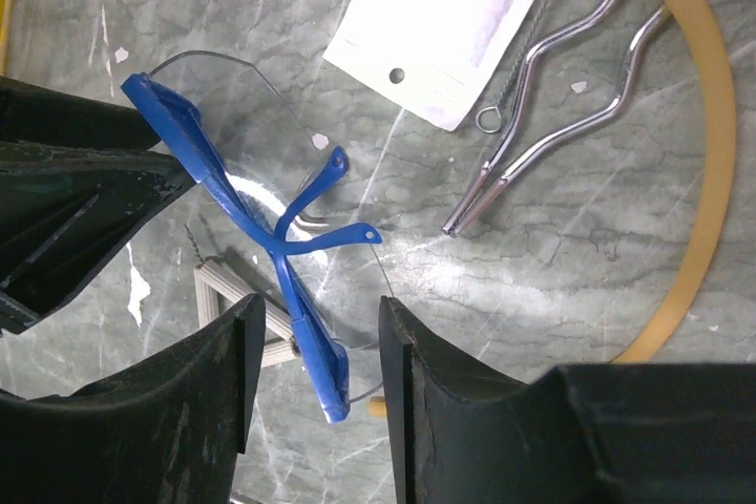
Operator: How much left-right adjustment before the fingers are lined up with the amber tubing at column 718, row 107? In inches, please. Positive means right.
Robot: +4.8
Operator: Along the approach vector, what's the offset from the TCP to the amber tubing at column 718, row 107? In inches, please.
Robot: 1.6
